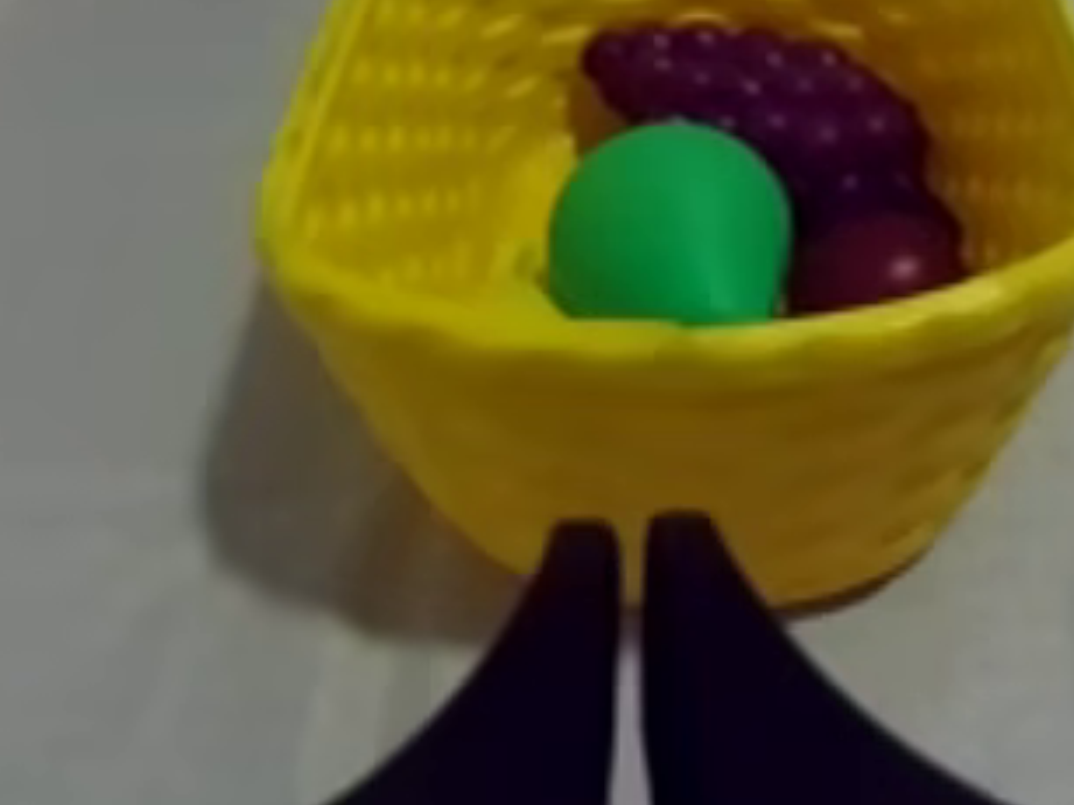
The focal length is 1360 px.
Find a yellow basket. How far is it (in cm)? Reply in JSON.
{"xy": [474, 320], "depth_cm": 23.8}
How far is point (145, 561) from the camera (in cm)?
35.1
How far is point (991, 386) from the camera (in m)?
0.25
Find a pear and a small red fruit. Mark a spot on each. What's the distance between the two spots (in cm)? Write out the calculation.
Pear: at (669, 225), depth ≈ 33.1 cm
Small red fruit: at (876, 253), depth ≈ 33.9 cm
Difference across the image ≈ 5.3 cm
Depth difference = 33.9 − 33.1 = 0.8 cm
Straight-line distance = √(difference across the image² + depth difference²) = √(5.3² + 0.8²) = 5.4 cm
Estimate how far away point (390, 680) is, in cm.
31.2
